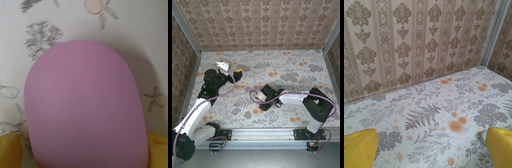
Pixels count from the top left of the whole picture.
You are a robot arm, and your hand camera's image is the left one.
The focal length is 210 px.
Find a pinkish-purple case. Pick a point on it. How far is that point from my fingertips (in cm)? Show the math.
Where the fingertips would meet: at (76, 142), depth ≈ 9.3 cm
Pinkish-purple case: at (85, 117), depth ≈ 7.2 cm
Ahead = object depth - fingertip depth = 7.2 - 9.3 = -2.1 cm
Right of the fingertips ≈ 0.3 cm
Down from the fingertips ≈ -1.7 cm
Total distance = √(ahead² + right² + down²) = √((-2.1)² + 0.3² + (-1.7)²) = 2.7 cm
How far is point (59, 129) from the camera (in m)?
0.074
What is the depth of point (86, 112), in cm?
7.2
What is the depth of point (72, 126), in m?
0.073
